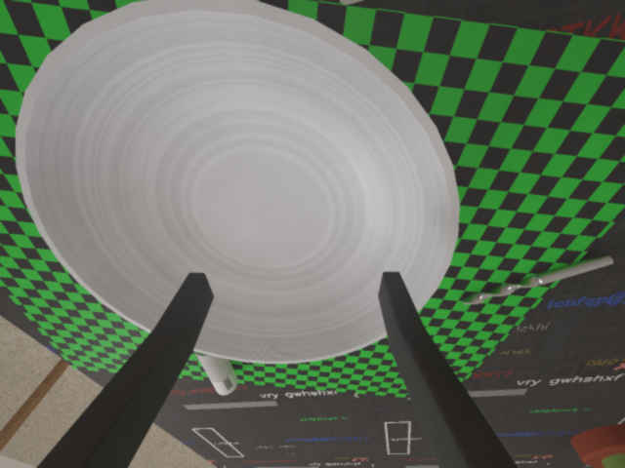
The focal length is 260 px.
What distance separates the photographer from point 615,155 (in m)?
0.12

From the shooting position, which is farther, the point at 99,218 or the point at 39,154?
the point at 99,218

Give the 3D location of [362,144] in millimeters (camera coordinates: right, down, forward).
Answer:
(21, -38, 111)

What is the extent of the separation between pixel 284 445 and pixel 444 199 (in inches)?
17.97

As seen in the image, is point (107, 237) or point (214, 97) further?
point (107, 237)

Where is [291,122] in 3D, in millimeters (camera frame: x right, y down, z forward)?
(-9, -49, 114)

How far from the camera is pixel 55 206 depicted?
0.11m

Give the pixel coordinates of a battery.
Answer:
[219, 372]

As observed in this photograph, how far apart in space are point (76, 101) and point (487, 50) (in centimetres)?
15.3

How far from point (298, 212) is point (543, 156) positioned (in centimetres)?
12.4

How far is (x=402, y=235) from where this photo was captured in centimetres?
13.0

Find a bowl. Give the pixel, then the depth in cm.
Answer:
(236, 175), 13.3 cm

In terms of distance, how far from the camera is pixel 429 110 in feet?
0.38

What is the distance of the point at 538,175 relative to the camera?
0.13 metres

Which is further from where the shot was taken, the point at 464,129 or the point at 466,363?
the point at 466,363

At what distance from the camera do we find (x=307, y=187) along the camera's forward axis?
13.6cm

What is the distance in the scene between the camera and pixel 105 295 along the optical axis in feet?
0.45

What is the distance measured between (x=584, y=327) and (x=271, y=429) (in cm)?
36.7

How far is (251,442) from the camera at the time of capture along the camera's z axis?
15.47 inches
